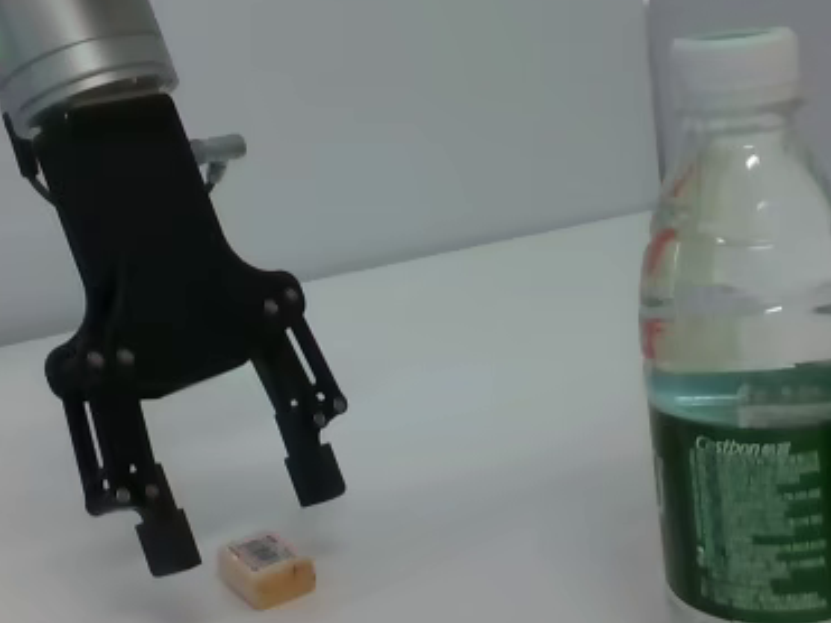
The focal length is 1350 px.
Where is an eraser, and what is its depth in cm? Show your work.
Pixel: (267, 572)
Edge pixels: (227, 584), (300, 556)
Apparent size = sqrt((300 - 227)^2 + (584 - 556)^2) = 78 px
Physical size ≈ 2.8 cm
Distance = focal length * physical size / apparent size = 1350 * 2.8 / 78 = 48.5 cm
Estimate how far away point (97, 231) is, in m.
0.41
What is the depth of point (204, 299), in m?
0.42
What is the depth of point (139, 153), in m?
0.42
